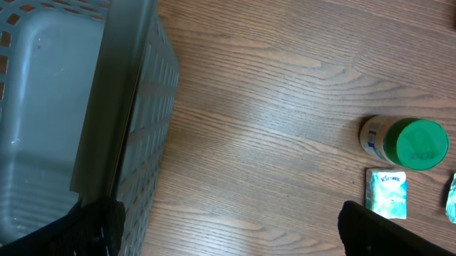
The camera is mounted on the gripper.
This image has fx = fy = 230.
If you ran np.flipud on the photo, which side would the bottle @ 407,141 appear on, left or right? right
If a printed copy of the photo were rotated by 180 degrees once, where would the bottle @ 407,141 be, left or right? left
